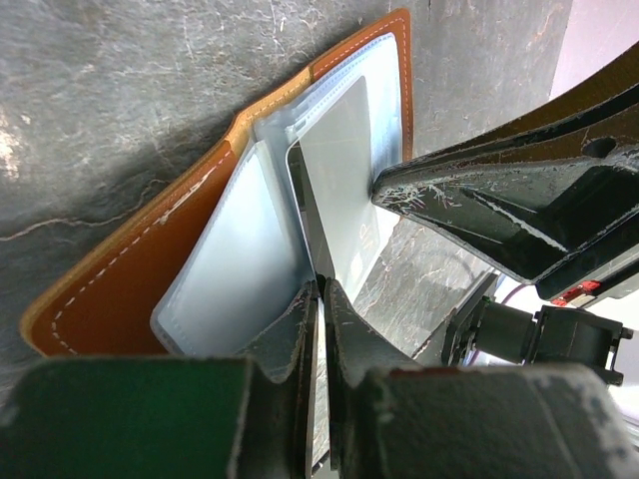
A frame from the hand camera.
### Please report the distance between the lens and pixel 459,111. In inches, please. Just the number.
10.4

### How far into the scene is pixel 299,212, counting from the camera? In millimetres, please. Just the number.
124

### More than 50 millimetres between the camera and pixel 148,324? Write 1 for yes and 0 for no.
1

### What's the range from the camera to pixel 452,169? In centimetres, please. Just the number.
15.0

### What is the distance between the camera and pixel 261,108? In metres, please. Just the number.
0.109

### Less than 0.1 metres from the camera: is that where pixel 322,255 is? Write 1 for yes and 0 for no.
0

